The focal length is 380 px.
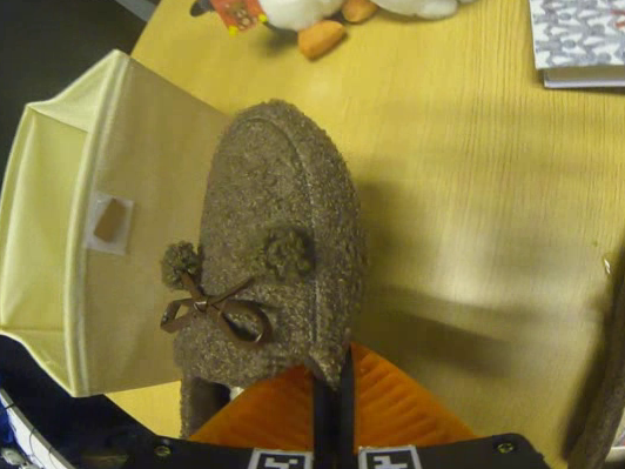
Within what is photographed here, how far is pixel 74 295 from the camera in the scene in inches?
7.86

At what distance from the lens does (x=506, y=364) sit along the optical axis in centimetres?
23.4

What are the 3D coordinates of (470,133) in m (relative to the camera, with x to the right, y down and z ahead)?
(0.122, -0.088, 0.270)

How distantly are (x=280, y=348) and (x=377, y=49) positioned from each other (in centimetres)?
31.9

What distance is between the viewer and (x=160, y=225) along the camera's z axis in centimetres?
26.2

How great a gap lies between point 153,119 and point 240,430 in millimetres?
242

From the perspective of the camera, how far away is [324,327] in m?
0.118

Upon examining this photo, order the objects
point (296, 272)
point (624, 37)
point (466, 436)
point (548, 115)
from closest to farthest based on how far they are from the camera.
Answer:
point (466, 436)
point (296, 272)
point (624, 37)
point (548, 115)

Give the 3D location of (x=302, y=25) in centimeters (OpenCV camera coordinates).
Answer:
(-1.2, -21.7, 30.2)

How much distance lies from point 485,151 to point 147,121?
0.251m

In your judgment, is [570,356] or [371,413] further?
[570,356]

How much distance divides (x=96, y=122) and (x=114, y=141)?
0.75 inches

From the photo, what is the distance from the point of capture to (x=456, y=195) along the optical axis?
27.1cm

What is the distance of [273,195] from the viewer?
0.439 ft

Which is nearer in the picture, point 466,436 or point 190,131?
point 466,436

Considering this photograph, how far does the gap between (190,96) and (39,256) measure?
23.9cm

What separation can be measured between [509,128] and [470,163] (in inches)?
1.77

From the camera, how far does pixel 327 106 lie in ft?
1.105

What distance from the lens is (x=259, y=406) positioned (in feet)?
0.330

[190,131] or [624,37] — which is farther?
[190,131]

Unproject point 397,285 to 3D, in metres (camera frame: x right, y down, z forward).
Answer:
(0.063, 0.045, 0.284)

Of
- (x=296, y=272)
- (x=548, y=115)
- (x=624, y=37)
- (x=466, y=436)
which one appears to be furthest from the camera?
(x=548, y=115)

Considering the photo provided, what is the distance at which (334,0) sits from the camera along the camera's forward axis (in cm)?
27.7
